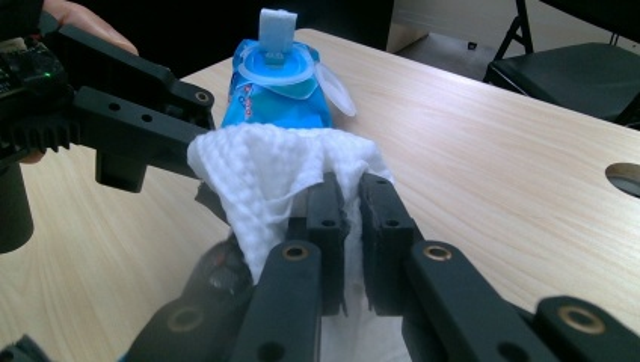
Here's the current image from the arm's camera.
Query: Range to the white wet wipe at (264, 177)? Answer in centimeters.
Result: 9.7
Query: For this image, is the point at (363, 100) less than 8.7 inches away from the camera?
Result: No.
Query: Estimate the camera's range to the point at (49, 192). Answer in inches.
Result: 13.9
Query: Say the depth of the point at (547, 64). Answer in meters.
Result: 0.900
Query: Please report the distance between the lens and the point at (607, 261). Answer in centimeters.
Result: 24.3
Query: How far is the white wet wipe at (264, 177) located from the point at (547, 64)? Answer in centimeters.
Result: 107.9
